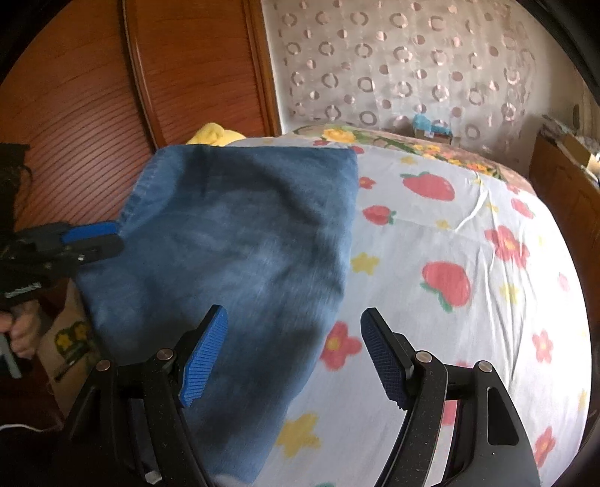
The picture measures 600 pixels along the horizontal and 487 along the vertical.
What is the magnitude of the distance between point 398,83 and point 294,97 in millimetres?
977

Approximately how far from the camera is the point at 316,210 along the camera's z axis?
6.75 inches

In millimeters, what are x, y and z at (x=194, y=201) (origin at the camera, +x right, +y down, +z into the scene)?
(-99, -47, 214)

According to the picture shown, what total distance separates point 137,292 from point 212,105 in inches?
39.46

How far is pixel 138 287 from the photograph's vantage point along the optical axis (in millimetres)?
153

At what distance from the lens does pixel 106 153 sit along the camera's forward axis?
1.815ft

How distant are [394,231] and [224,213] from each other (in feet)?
0.519

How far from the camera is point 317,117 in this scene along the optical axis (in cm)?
192.3

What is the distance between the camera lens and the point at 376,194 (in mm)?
255

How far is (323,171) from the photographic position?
0.179 metres

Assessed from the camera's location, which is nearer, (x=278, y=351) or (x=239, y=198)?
(x=278, y=351)

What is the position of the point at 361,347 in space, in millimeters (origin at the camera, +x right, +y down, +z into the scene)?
(43, 63, 133)

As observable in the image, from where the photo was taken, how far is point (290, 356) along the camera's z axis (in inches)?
4.57

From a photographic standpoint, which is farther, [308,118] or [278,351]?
[308,118]

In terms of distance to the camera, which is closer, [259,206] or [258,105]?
[259,206]

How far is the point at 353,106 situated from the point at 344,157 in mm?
1956

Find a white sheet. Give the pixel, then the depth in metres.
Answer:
(469, 262), 0.165 metres

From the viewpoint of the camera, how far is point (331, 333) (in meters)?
0.143
